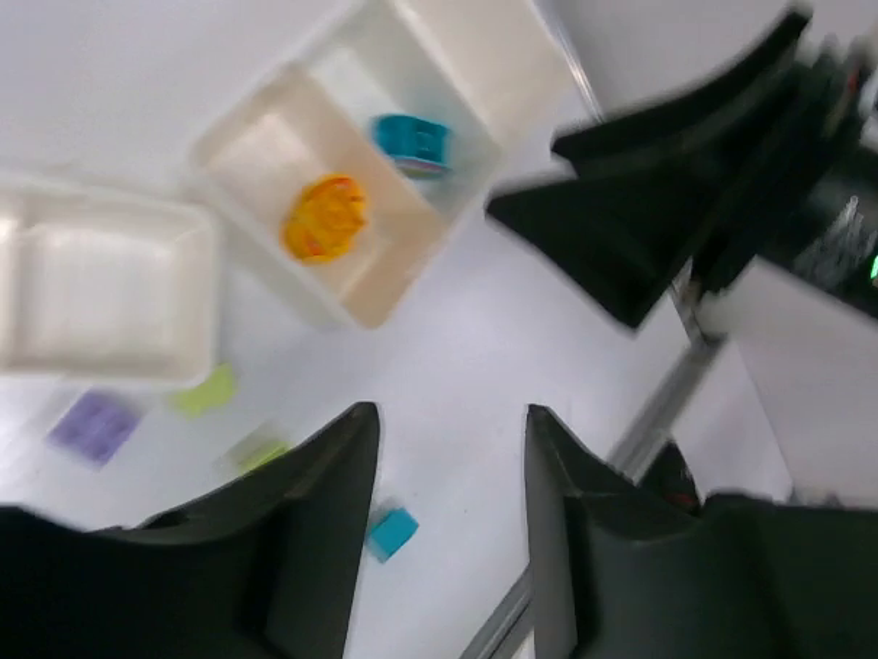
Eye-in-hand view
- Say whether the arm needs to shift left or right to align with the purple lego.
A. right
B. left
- B. left
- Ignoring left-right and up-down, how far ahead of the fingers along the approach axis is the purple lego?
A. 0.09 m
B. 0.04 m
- A. 0.09 m
